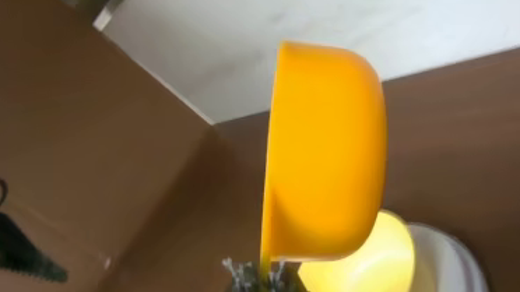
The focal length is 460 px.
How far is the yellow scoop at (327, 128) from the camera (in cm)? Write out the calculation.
Real span ≈ 5.2 cm
Endpoints: (318, 259), (334, 48)
Span in the image = √((334 − 318)² + (259 − 48)²) = 212 px
Depth = focal length × real span ÷ span in the image = 460 × 5.2 ÷ 212 = 11.3 cm
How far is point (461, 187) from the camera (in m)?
0.44
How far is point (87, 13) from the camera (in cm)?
106.9
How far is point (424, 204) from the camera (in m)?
0.46
